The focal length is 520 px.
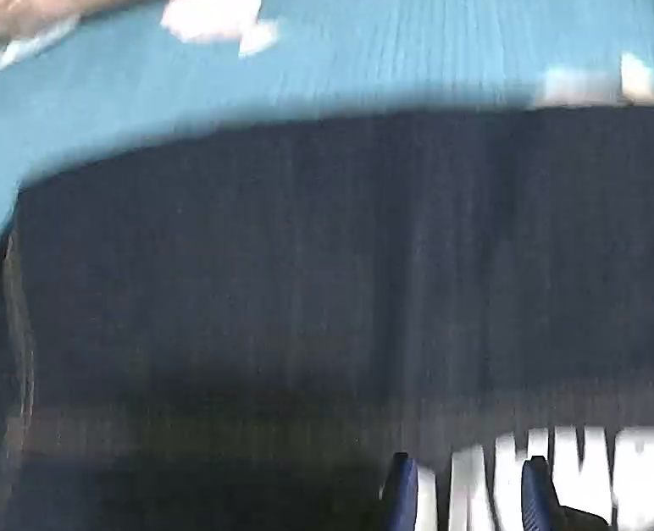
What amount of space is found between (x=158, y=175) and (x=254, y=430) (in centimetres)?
14.2

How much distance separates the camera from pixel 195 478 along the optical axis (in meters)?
0.186

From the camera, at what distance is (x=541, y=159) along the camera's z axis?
0.231 m

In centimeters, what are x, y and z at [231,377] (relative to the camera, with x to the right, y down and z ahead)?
(-3.9, 4.3, 20.5)

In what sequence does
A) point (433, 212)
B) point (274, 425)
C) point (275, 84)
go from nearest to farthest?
point (274, 425) → point (433, 212) → point (275, 84)

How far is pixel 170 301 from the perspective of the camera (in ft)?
0.737

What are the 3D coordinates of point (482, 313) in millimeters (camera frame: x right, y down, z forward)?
(61, 19, 200)

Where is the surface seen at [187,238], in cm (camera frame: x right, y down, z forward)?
(-6.6, -1.4, 23.8)

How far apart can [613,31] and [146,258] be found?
1.024 feet

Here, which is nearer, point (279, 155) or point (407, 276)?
point (407, 276)

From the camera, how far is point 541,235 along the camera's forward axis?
0.212m

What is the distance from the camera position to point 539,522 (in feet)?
0.286

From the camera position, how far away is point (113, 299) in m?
0.228

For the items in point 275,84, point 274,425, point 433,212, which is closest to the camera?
point 274,425

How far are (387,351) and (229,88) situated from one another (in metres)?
0.196

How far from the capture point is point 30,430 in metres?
0.206

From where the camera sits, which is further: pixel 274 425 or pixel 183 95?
pixel 183 95

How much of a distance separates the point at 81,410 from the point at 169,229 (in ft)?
0.298

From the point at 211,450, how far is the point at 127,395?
1.84 inches

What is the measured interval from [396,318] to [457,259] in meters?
0.036

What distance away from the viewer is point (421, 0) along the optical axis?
0.324 meters

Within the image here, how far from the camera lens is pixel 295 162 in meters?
0.252

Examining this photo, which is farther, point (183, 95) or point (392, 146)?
point (183, 95)
